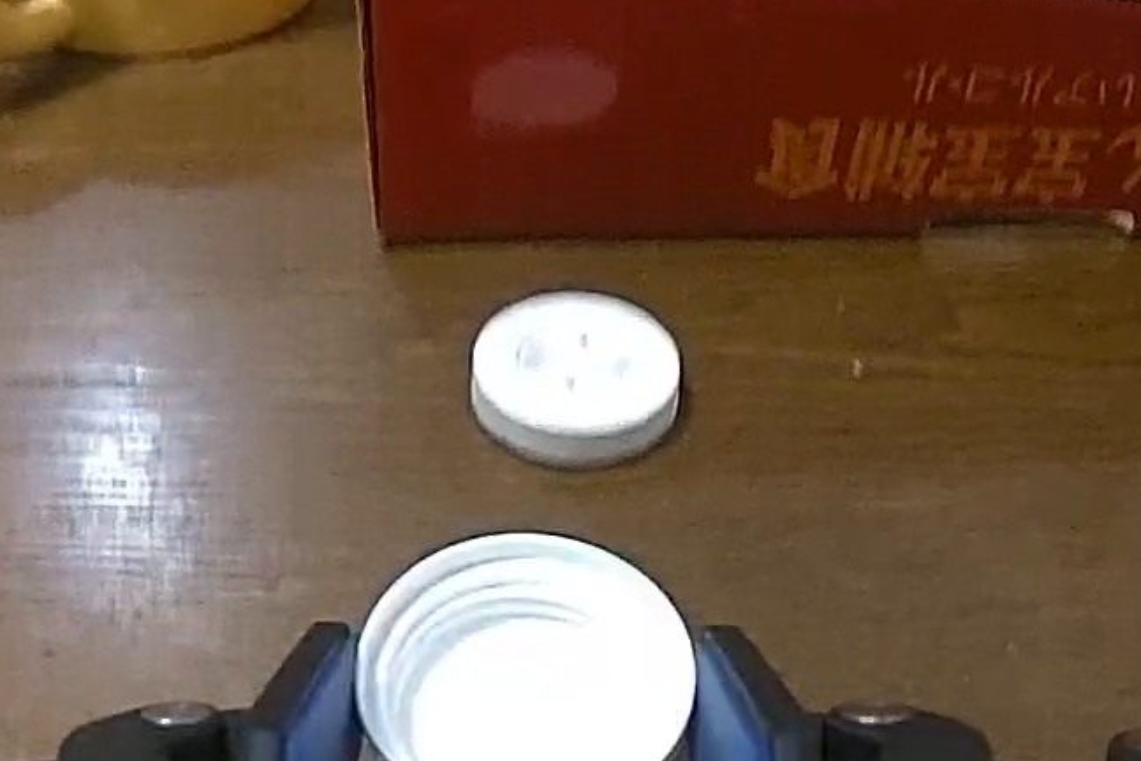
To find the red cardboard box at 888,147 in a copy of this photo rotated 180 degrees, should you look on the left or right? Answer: Left
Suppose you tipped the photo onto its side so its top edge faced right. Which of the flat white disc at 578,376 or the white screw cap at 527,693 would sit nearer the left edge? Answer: The white screw cap
